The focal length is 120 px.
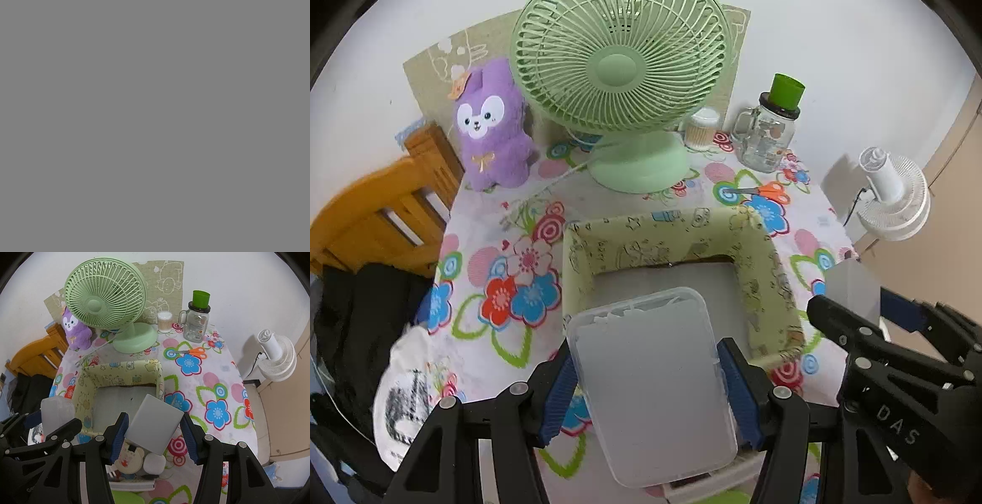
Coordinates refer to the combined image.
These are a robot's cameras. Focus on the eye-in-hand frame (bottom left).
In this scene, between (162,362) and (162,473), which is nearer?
(162,473)

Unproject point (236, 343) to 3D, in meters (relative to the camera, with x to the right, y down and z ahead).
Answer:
(0.493, -0.246, 0.563)

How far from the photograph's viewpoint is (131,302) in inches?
8.10

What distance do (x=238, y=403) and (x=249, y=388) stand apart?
113.1 cm

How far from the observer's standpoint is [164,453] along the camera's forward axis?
239 mm

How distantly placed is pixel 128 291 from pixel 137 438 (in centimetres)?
24.8

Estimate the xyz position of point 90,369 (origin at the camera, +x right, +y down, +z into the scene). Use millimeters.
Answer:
(-151, -37, 255)

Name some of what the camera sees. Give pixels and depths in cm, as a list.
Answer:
- round cartoon tin (129,460): 22.8 cm
- grey rectangular box (155,424): 9.8 cm

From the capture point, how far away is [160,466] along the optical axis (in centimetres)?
21.2

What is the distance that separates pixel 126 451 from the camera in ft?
0.78

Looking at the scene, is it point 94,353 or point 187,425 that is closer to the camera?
point 187,425

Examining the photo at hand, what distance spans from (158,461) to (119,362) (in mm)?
230

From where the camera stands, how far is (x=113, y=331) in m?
0.42

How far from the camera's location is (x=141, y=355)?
1.259 ft

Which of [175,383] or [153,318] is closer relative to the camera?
[175,383]

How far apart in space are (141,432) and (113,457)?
34mm

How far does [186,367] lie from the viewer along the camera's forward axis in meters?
0.35

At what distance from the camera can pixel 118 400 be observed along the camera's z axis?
11.99 inches
